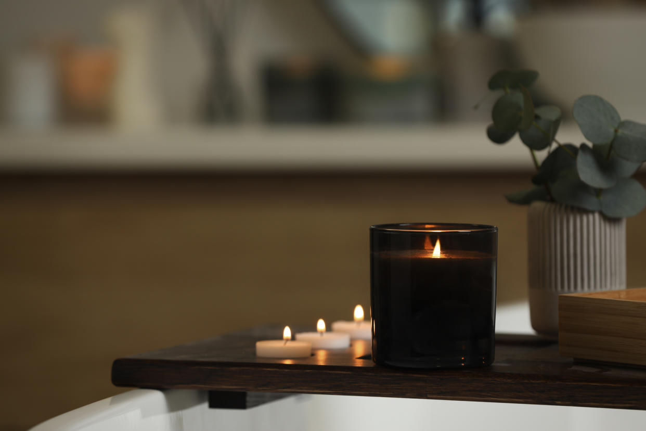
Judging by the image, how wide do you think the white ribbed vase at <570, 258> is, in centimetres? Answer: 8.5 centimetres
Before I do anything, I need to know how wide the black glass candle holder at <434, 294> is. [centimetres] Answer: 8.3 centimetres
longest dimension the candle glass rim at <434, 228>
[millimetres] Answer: 89 millimetres
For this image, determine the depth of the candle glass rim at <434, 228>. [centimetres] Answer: 86.3 centimetres
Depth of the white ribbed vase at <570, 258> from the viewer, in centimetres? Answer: 93.1 centimetres
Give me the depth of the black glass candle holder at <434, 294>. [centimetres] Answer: 80.0 centimetres
